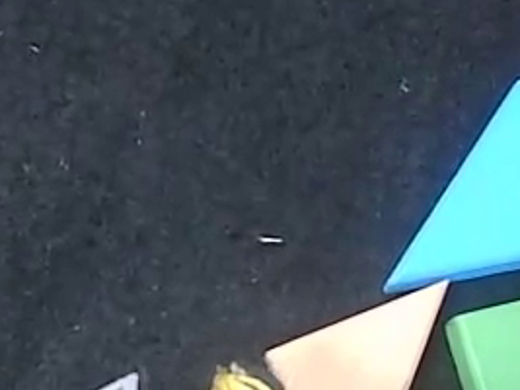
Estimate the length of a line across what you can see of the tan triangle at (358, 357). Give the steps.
Real size ≈ 1.9 cm
Edge pixels: (303, 336), (412, 378)
Size in pixels = √((412 - 303)² + (378 - 336)²) = 117 px
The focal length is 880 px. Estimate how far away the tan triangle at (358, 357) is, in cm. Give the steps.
Distance from the camera = focal length × real size / size in pixels = 880 × 1.9 / 117 = 14.3 cm
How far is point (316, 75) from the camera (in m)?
0.167
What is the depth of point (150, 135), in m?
0.165
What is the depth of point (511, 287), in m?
0.156
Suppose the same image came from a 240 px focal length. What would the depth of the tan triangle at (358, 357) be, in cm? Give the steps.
Distance from the camera = focal length × real size / size in pixels = 240 × 1.9 / 117 = 3.9 cm
